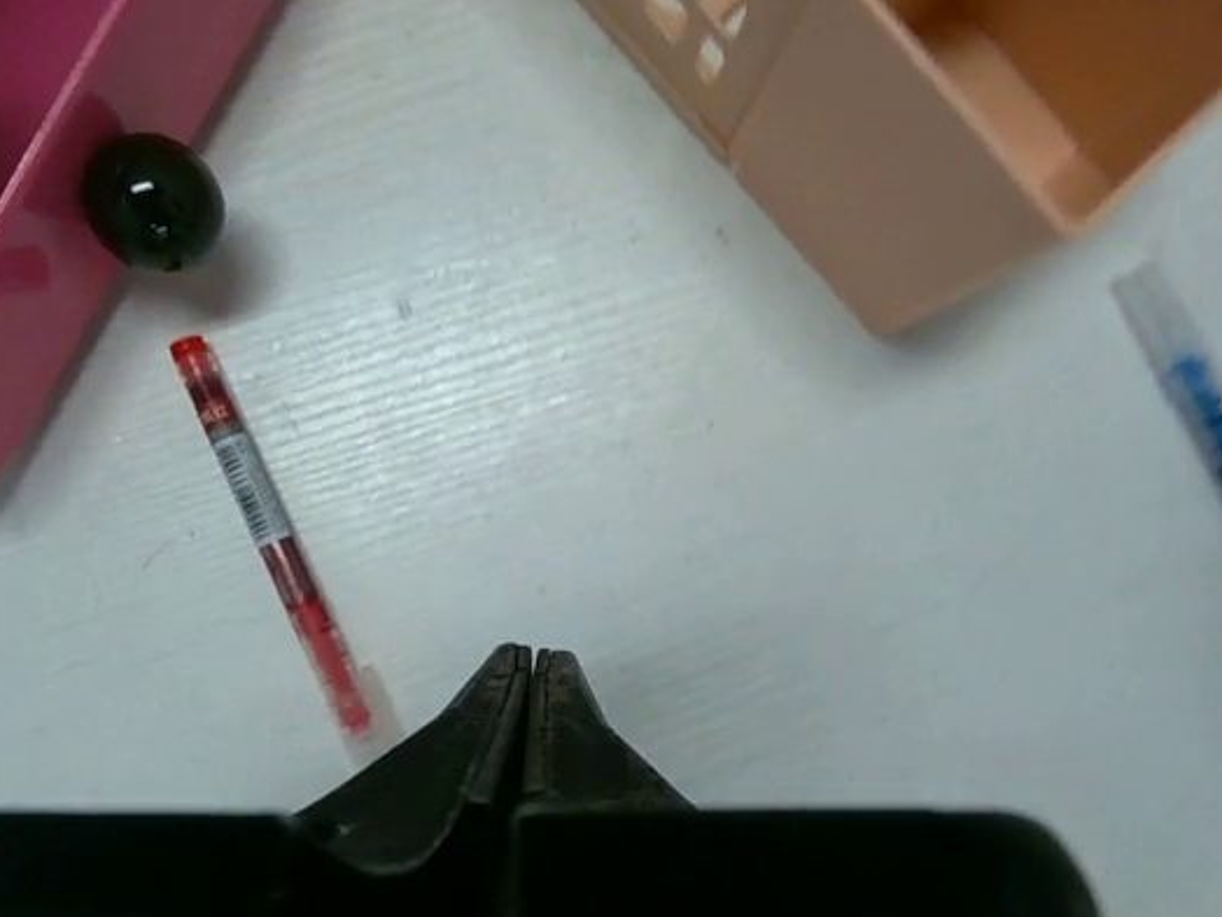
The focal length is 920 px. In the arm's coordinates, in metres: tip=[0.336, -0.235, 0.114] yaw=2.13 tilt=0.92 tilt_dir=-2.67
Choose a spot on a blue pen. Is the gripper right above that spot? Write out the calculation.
Blue pen: pixel (1160, 323)
Where the gripper would land: (505, 640)
Error right in the image: about 0.189 m
Error up in the image: about 0.091 m
Image right, in the arm's axes = (cos(yaw), sin(yaw)) = (cos(2.13), sin(2.13)) = (-0.531, 0.848)
Image up, in the arm's axes = (-sin(yaw), cos(yaw)) = (-0.848, -0.531)
Move = error right * image right + error up * image up = 0.189 * (-0.531, 0.848) + 0.091 * (-0.848, -0.531) = (-0.178, 0.112) m
Goal = tip + move = (0.336, -0.235) + (-0.178, 0.112) = (0.158, -0.123) m
Length of the move = sqrt((-0.178)^2 + 0.112^2) = 0.210 m
Lined up (within 0.02 m)? 0.210 >= 0.02, so no
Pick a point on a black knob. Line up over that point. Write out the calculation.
Black knob: pixel (155, 206)
Where the gripper would land: (505, 640)
Error right in the image: about -0.080 m
Error up in the image: about 0.098 m
Image right, in the arm's axes = (cos(yaw), sin(yaw)) = (cos(2.13), sin(2.13)) = (-0.531, 0.848)
Image up, in the arm's axes = (-sin(yaw), cos(yaw)) = (-0.848, -0.531)
Move = error right * image right + error up * image up = -0.080 * (-0.531, 0.848) + 0.098 * (-0.848, -0.531) = (-0.041, -0.120) m
Goal = tip + move = (0.336, -0.235) + (-0.041, -0.120) = (0.295, -0.355) m
Length of the move = sqrt((-0.041)^2 + (-0.120)^2) = 0.127 m
Lined up before moving (within 0.02 m)? 0.127 >= 0.02, so no
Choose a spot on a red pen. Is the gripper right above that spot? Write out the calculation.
Red pen: pixel (269, 523)
Where the gripper would land: (505, 640)
Error right in the image: about -0.062 m
Error up in the image: about 0.031 m
Image right, in the arm's axes = (cos(yaw), sin(yaw)) = (cos(2.13), sin(2.13)) = (-0.531, 0.848)
Image up, in the arm's axes = (-sin(yaw), cos(yaw)) = (-0.848, -0.531)
Move = error right * image right + error up * image up = -0.062 * (-0.531, 0.848) + 0.031 * (-0.848, -0.531) = (0.007, -0.069) m
Goal = tip + move = (0.336, -0.235) + (0.007, -0.069) = (0.343, -0.304) m
Length of the move = sqrt(0.007^2 + (-0.069)^2) = 0.069 m
Lined up (within 0.02 m)? 0.069 >= 0.02, so no
